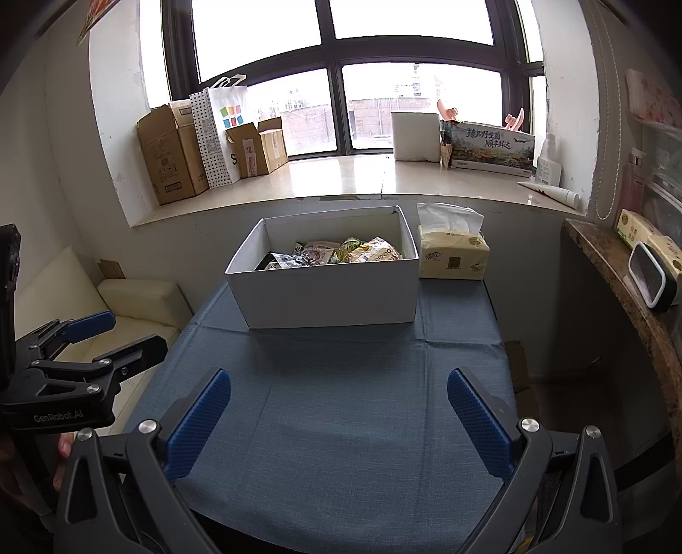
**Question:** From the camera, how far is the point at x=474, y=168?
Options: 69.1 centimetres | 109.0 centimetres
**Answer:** 69.1 centimetres

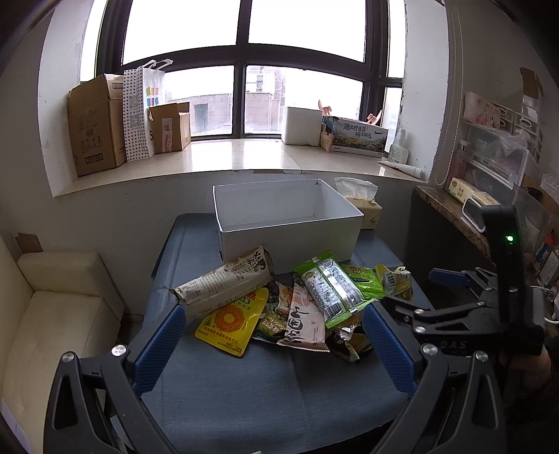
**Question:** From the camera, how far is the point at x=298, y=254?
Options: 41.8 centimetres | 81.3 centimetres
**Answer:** 41.8 centimetres

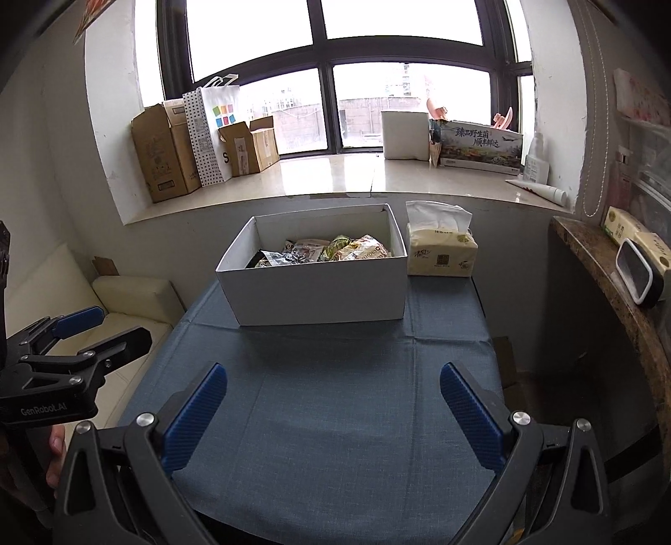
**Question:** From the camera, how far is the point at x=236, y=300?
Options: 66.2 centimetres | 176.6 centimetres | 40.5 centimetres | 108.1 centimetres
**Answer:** 40.5 centimetres

